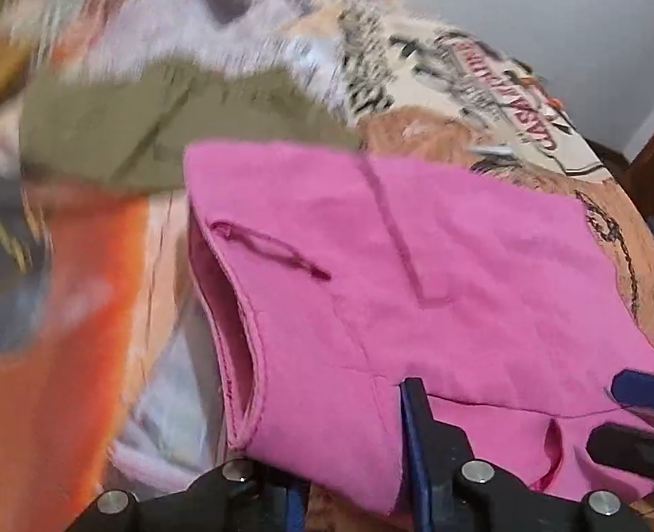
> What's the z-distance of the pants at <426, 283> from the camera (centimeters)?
Around 18.3 centimeters.
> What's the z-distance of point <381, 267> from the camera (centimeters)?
Around 18.6 centimeters.
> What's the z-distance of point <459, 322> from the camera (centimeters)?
Around 17.7 centimeters.
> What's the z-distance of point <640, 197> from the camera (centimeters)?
Around 188.1 centimeters.
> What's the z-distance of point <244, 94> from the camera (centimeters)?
Around 42.5 centimeters.
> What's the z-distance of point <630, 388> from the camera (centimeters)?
Around 16.8 centimeters.
